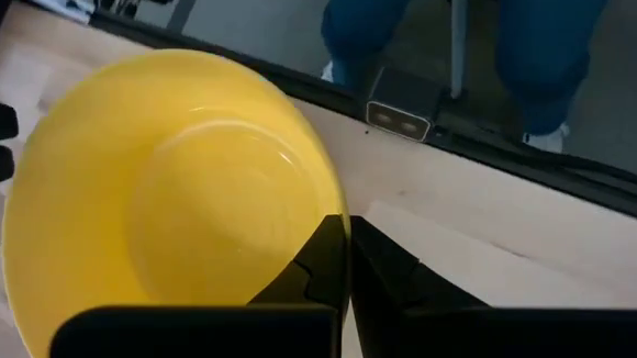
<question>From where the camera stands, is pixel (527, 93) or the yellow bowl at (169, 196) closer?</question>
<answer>The yellow bowl at (169, 196).</answer>
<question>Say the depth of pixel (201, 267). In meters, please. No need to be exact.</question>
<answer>0.15m.</answer>
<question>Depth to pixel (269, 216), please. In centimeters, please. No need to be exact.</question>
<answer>14cm.</answer>
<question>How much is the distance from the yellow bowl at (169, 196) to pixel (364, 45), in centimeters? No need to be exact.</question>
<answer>55cm.</answer>
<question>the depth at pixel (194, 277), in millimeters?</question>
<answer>147mm.</answer>
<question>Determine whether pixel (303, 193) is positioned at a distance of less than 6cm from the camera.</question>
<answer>No.</answer>
